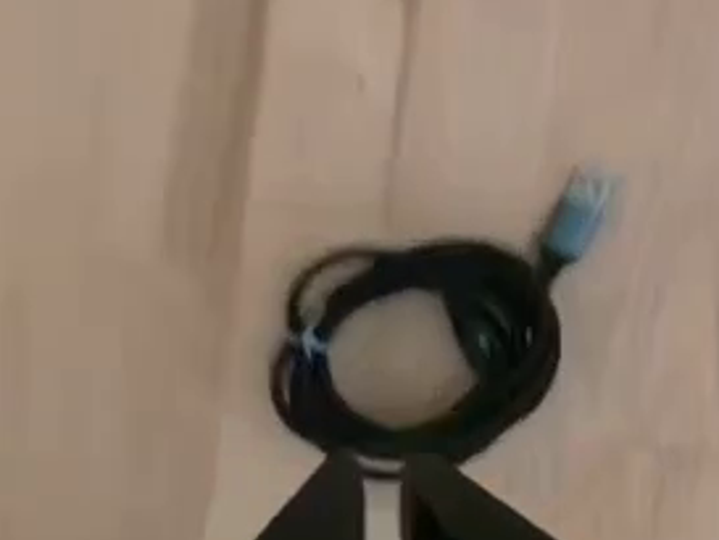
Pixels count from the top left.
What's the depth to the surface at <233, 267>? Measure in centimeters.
26.4 cm
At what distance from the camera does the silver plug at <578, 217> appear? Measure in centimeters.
27.3 cm
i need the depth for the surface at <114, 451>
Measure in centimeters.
26.5 cm
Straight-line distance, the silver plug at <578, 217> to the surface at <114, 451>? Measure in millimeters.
164 mm
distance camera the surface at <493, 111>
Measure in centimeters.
26.9 cm
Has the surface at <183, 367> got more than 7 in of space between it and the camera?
Yep
